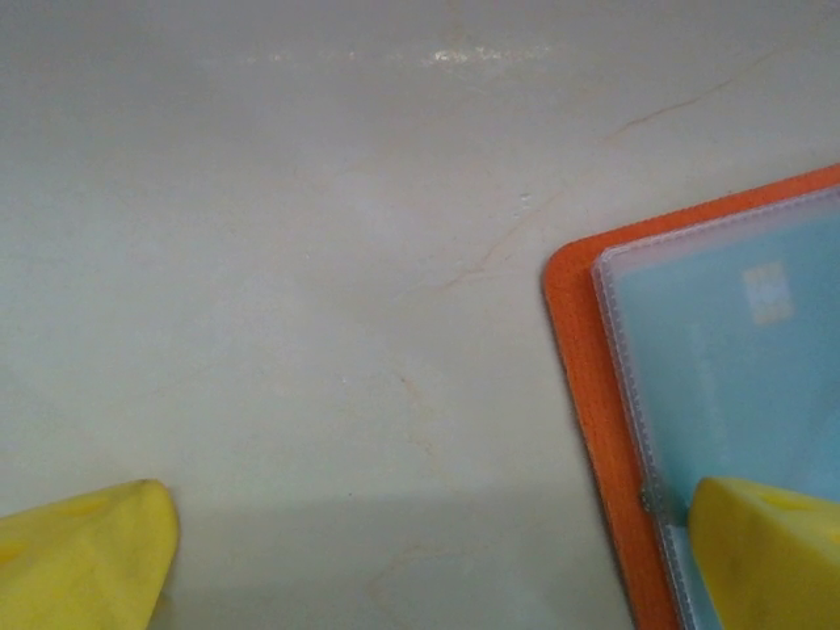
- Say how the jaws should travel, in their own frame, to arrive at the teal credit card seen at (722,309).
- Right by 5.7 cm, up by 3.0 cm, forward by 2.2 cm.
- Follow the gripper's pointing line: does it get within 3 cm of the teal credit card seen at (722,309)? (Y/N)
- N.
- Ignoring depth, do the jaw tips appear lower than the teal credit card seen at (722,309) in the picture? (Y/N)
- Y.
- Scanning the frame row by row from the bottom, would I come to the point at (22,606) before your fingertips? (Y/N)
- Y.
